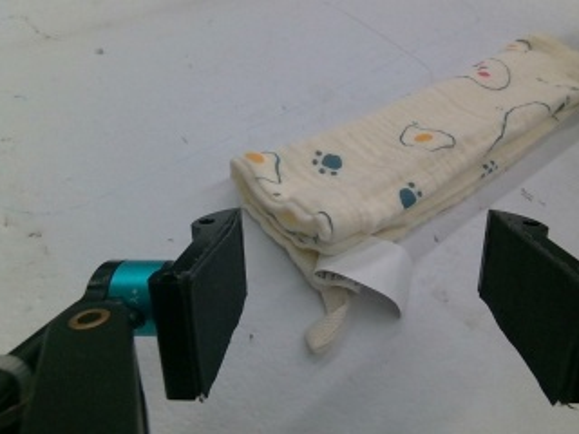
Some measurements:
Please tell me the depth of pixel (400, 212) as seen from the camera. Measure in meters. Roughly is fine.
0.18 meters

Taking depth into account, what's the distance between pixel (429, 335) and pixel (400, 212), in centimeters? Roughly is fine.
6 centimeters

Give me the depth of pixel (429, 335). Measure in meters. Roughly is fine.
0.17 meters

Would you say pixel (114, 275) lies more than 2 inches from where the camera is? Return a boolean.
True

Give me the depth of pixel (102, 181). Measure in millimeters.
202 millimeters

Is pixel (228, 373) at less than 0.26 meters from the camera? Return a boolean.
True

